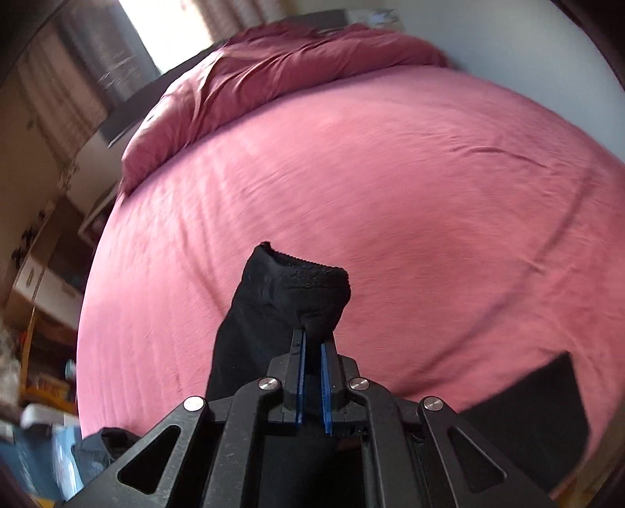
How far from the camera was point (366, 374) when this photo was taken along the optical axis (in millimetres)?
190

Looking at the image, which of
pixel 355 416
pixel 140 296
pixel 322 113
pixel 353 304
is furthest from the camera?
pixel 322 113

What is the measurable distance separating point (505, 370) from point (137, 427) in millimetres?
444

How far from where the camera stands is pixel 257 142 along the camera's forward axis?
19.02 inches

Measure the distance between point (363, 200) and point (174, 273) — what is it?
0.987 feet

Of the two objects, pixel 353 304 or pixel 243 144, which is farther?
pixel 243 144

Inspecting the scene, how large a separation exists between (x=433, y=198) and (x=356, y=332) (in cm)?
19.4

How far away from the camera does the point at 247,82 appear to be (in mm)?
643

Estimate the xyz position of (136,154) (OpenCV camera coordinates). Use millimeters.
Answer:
(-690, -463, 665)

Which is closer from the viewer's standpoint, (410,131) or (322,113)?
(410,131)

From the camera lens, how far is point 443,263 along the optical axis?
222 mm

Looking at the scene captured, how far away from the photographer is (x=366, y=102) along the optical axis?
18.25 inches

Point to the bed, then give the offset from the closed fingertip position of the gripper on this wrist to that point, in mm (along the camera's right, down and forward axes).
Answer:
(390, 195), offset (99, -136, 158)

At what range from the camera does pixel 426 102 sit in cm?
41.2

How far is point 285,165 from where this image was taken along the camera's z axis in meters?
0.391

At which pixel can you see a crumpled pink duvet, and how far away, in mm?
[281, 78], 658 mm

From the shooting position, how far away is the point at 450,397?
0.157 m

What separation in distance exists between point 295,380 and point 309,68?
972 mm

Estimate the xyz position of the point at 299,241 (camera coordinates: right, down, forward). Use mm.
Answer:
(-16, -38, 288)
